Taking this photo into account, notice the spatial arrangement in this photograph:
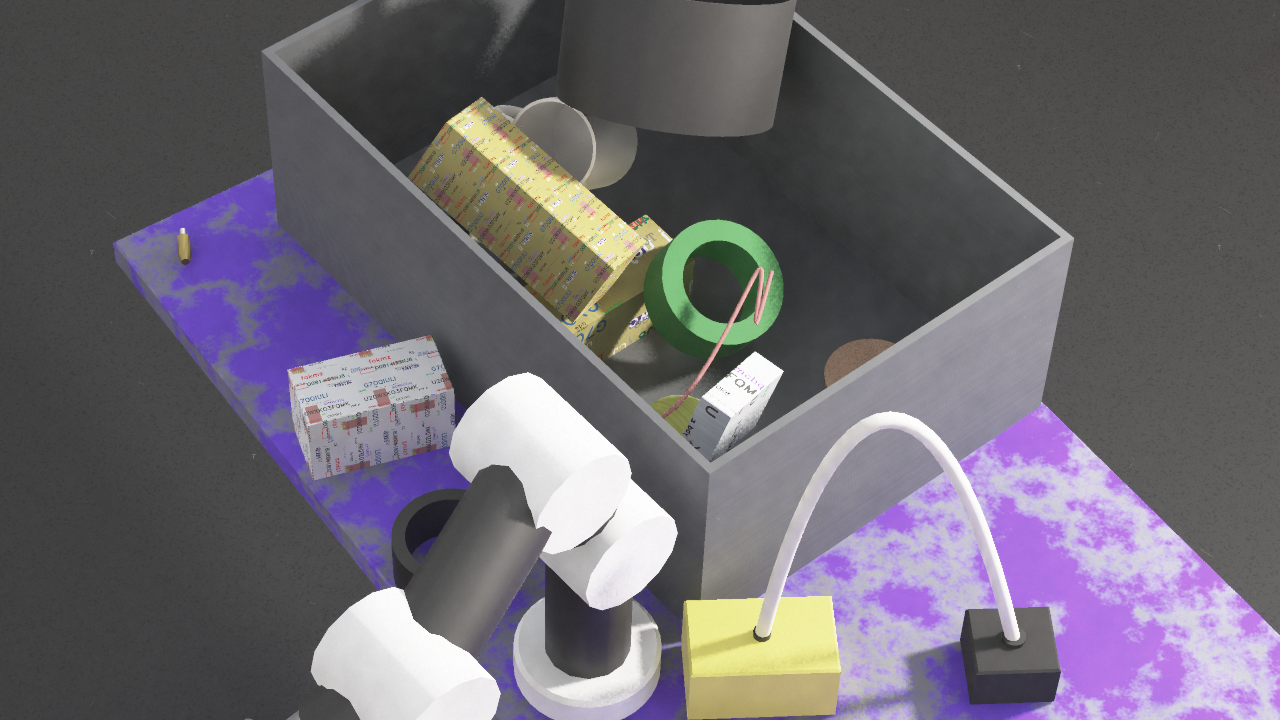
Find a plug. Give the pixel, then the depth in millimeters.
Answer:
[184,247], 2730 millimeters

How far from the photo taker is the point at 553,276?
256.6 cm

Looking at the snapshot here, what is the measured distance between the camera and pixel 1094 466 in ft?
8.553

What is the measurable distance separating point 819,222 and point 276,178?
0.503 metres

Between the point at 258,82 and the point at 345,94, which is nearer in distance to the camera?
the point at 345,94

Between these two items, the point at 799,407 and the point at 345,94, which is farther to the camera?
the point at 345,94

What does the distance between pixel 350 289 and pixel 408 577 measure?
0.351 m

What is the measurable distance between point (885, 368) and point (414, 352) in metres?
0.428

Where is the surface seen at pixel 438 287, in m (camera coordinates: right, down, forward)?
(-0.172, -0.062, 2.547)

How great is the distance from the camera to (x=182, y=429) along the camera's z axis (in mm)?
3472

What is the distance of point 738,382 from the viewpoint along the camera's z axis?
2472mm

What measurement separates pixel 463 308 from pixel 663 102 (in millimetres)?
243

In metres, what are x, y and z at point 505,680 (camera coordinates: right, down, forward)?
(-0.110, 0.262, 2.445)

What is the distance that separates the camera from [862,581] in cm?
252.0

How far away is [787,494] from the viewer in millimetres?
2422

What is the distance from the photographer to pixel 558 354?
2422mm

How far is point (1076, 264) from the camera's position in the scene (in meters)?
3.679

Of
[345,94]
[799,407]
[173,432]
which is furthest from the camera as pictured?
[173,432]
